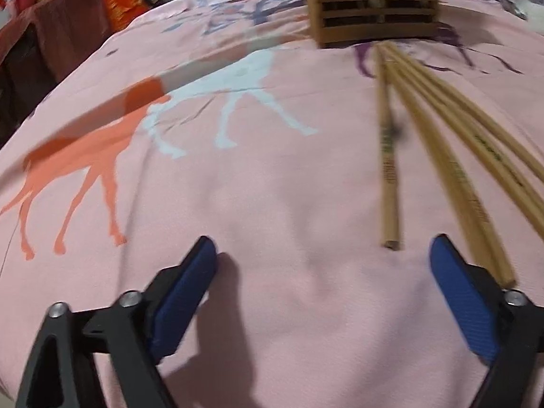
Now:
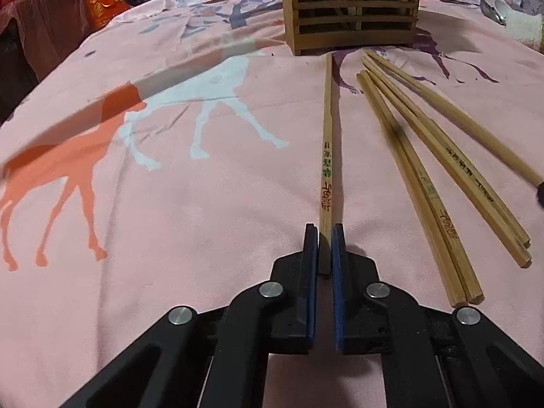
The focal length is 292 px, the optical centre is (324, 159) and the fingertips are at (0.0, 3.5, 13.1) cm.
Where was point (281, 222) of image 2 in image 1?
[312, 208]
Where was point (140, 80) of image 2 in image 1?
[163, 74]
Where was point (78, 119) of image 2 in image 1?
[100, 112]
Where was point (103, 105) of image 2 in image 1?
[126, 98]
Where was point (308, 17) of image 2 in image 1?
[332, 10]
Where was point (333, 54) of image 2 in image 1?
[357, 47]
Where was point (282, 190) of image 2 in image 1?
[313, 177]
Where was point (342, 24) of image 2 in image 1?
[366, 17]
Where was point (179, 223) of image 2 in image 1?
[204, 209]
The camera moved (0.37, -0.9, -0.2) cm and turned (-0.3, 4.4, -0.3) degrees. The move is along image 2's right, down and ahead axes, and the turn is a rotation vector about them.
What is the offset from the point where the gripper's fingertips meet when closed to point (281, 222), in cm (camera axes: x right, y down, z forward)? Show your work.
Same point in image 1: (312, 208)
Lens distortion: too large to triangulate
Depth by eye ≈ 14.0 cm
Right of the camera = (x - centre x) * depth / focal length = (281 - 324) * 14.0 / 292 = -2.1 cm
Down from the camera = (y - centre y) * depth / focal length = (222 - 159) * 14.0 / 292 = 3.0 cm
From the fingertips = (right, down, depth) - fingertips = (-2.1, 3.0, 14.0) - (0.0, 3.5, 13.1) = (-2.1, -0.5, 0.9) cm
Between the fingers? maybe
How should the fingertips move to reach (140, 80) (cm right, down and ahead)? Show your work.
Same point in image 1: (163, 74)
Lens distortion: noticeable, but triangulation still works here
Without the rotation = (163, 74) rotated by (0.3, -4.4, 0.3) degrees = (133, 67)
Parallax in y = 67 - 80 = -13 px
Pixels from centre = 67 - 159 = -92 px
Depth = (focal length * move down - pixels from centre * move ahead) / parallax = (292 * (-0.9) - (-92) * (-0.2)) / (-13) = (-262.8 - 18.4) / (-13) = -281.2 / (-13) = 21.6 cm
Right of the camera ≈ -16.4 cm
Down from the camera ≈ -7.0 cm
From the fingertips = (right, down, depth) - fingertips = (-16.4, -7.0, 21.6) - (0.0, 3.5, 13.1) = (-16.4, -10.5, 8.5) cm
Between the fingers? no
